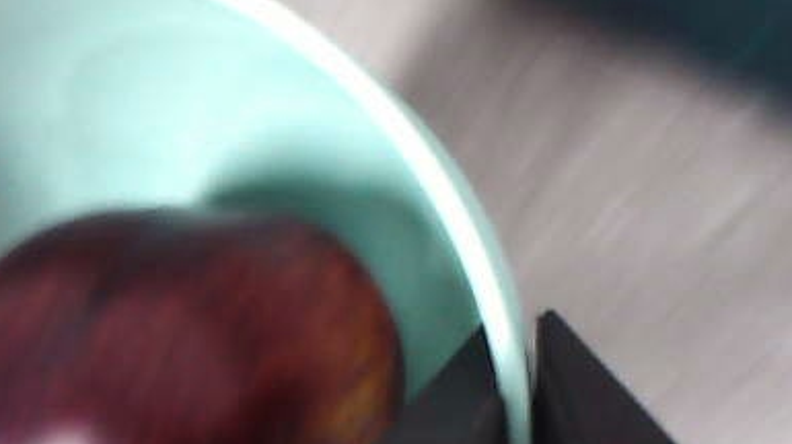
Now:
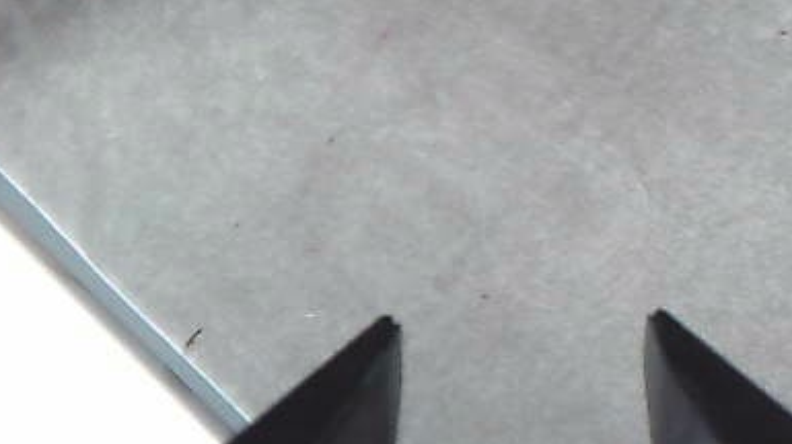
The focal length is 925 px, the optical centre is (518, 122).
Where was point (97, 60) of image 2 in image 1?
out of view
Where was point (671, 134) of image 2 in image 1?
hidden
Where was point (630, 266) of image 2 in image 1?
out of view
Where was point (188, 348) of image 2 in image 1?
out of view
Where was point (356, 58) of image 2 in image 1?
hidden
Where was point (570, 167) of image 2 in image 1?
out of view
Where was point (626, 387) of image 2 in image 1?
out of view
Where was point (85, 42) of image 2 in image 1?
out of view
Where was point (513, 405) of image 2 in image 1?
out of view
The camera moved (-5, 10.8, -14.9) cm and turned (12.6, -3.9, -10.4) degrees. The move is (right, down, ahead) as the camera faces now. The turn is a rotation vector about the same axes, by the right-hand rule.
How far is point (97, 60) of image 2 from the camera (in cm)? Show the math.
In image 1: out of view, so can't triangulate
Depth by eye: about 43.0 cm
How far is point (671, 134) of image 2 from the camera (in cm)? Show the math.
In image 1: hidden, so can't triangulate
Depth by eye: about 33.3 cm
